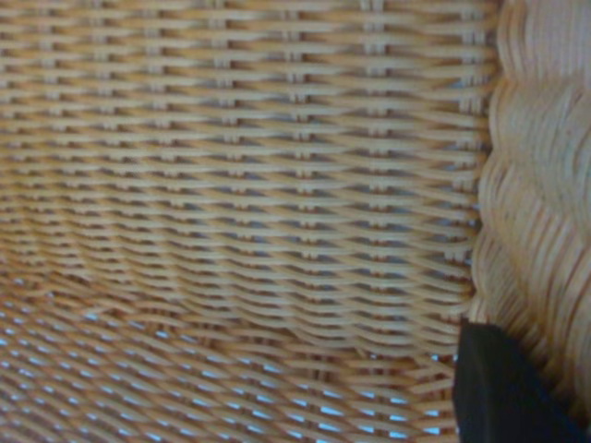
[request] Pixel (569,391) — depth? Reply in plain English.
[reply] Looking through the camera, pixel (569,391) is about 9.9 centimetres away.
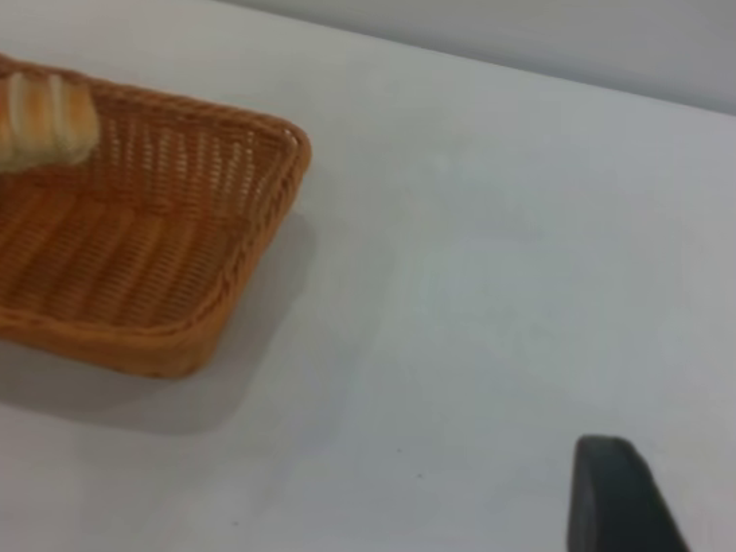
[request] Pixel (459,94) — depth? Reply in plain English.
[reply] Looking through the camera, pixel (459,94) is about 73.0 centimetres away.
